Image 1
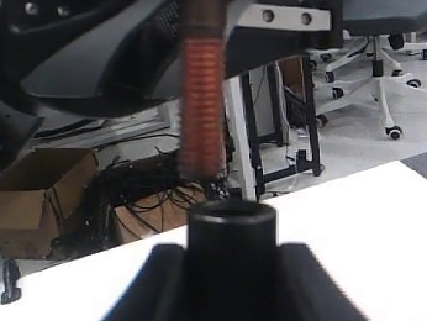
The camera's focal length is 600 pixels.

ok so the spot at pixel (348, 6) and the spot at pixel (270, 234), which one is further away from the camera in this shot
The spot at pixel (348, 6), I'd say.
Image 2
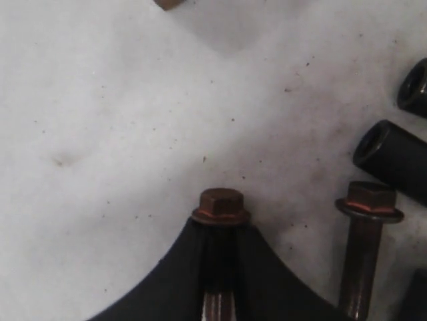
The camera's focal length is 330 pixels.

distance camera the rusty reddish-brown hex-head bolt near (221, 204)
Approximately 4.4 in.
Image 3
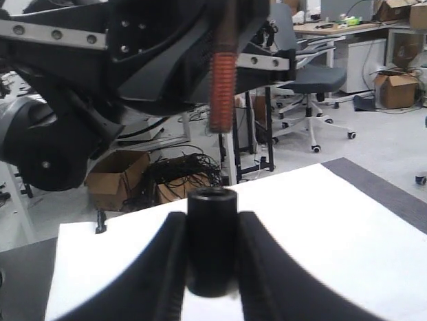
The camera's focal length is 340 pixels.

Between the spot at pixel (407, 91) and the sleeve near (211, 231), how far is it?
Close to 133.4 in.
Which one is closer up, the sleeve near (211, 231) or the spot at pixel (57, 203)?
The sleeve near (211, 231) sits closer.
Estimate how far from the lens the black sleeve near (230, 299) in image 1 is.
Around 4.3 in.
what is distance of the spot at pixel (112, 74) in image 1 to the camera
It's about 6.4 in away.
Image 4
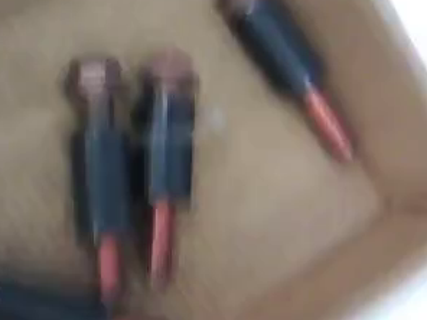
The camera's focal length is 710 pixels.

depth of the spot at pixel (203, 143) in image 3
114.9 in or so.
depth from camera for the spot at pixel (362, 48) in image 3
Looks like 130.1 in.
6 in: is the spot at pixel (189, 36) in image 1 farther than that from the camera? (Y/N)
N.
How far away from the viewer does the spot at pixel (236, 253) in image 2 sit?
Maybe 3.9 in.
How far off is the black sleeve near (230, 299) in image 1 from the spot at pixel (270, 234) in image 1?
Around 0.5 in, point to point.
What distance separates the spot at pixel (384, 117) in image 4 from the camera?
Its depth is about 9.5 in.
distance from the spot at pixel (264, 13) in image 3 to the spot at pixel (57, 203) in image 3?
I get 99.1 in.
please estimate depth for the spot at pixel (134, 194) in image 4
I'd estimate 8.6 in.
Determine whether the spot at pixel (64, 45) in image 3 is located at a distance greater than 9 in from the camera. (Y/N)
N.
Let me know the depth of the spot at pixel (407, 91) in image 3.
117.0 in, roughly.
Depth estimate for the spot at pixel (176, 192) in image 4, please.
8.5 in from the camera.
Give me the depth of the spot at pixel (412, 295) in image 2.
About 4.4 in.
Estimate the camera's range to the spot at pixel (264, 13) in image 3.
I'd estimate 4.3 in.
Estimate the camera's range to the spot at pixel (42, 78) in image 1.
Approximately 6.2 in.
